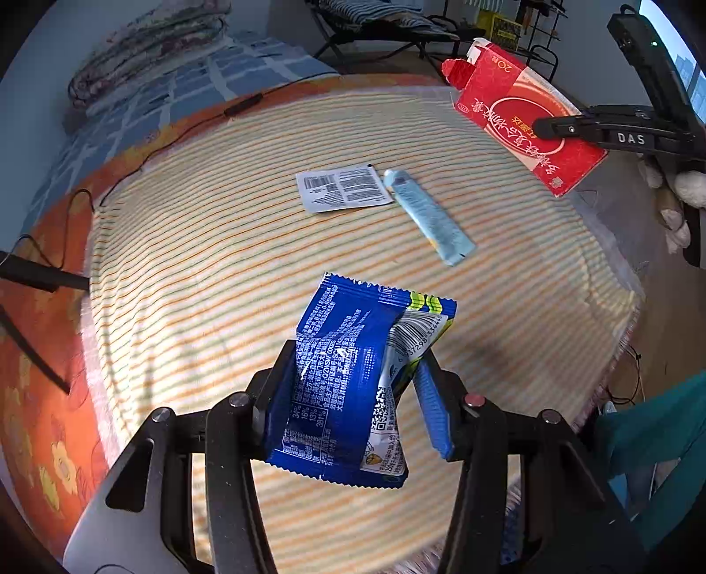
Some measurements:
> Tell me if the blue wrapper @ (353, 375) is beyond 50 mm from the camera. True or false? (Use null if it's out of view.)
true
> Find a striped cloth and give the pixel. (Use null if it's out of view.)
(221, 265)
